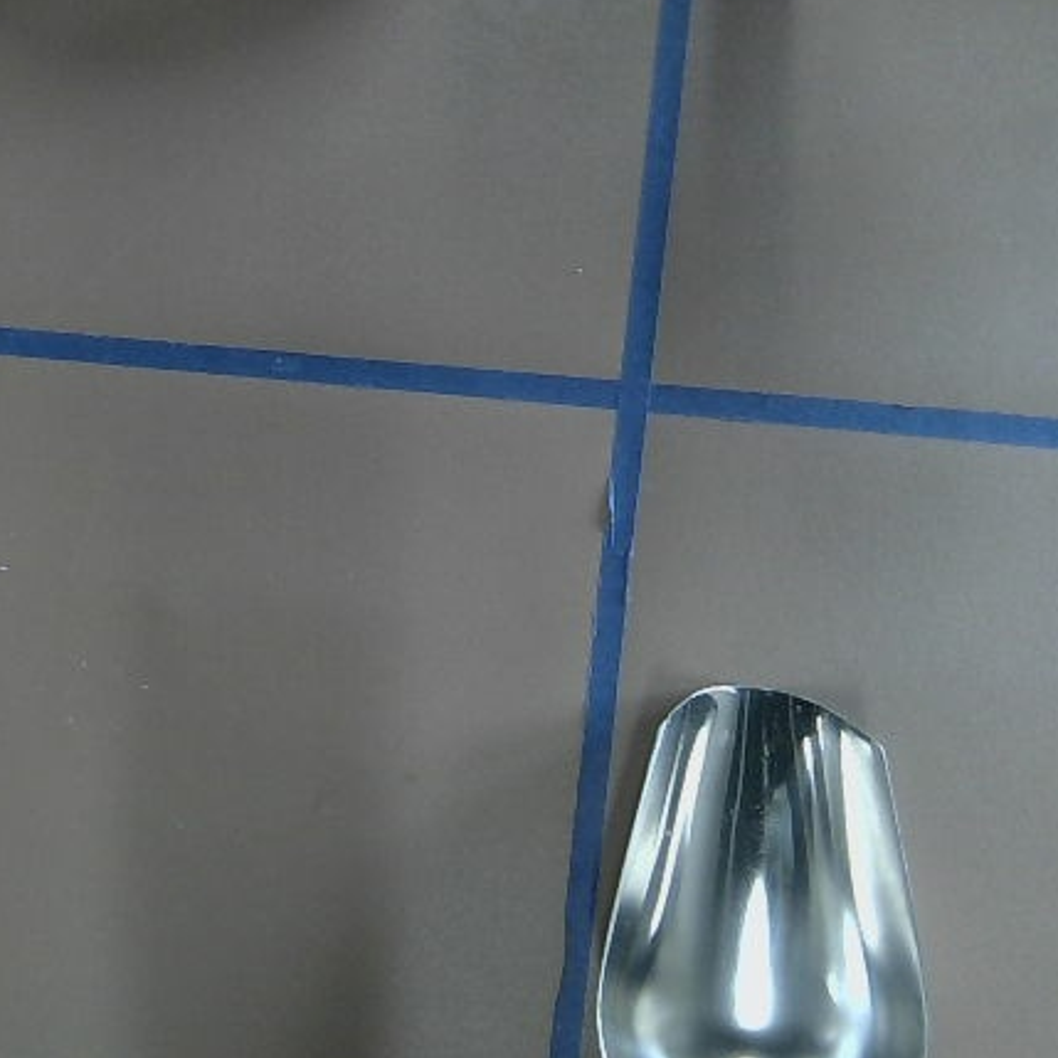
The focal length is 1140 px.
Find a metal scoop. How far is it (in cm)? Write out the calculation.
Pixel: (763, 977)
Edge pixels: (612, 914), (911, 914)
Span in pixels = 911 - 612 = 299 px
Actual span: about 9.4 cm
Distance = focal length * actual span / span in pixels = 1140 * 9.4 / 299 = 35.8 cm
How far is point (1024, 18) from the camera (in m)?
0.383
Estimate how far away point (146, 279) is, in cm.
40.8
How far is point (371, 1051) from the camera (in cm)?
39.4
